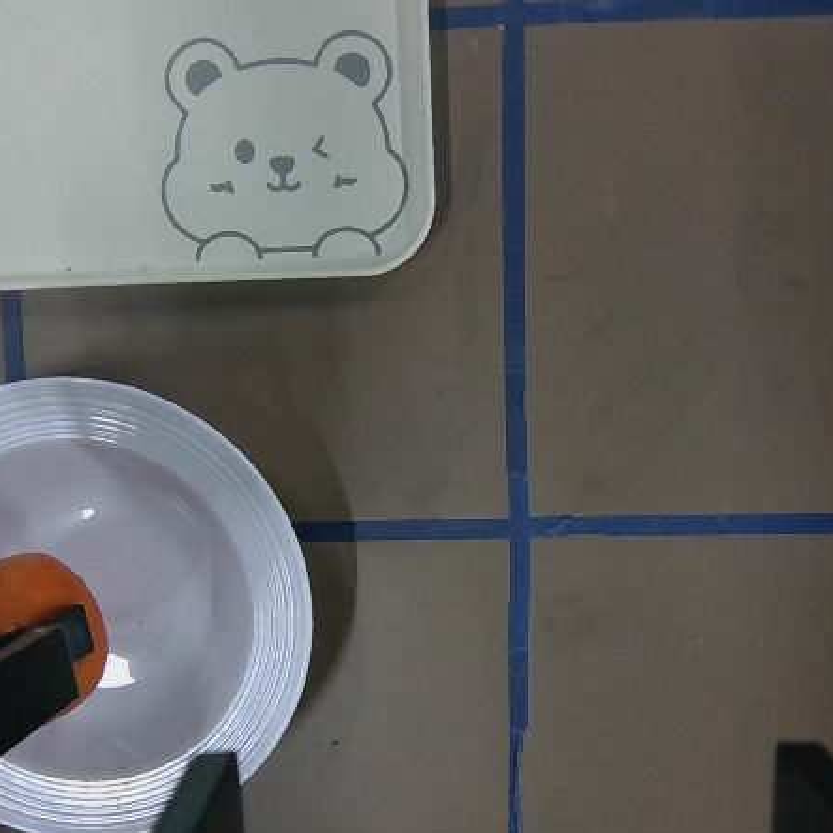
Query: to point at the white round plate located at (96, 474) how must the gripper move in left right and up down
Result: 173 mm left, 18 mm up
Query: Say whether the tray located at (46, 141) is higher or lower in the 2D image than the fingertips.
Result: higher
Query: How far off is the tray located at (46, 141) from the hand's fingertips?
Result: about 376 mm
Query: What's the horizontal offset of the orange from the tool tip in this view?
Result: 184 mm left
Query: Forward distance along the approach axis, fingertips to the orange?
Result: about 183 mm
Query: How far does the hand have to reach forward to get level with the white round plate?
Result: about 257 mm
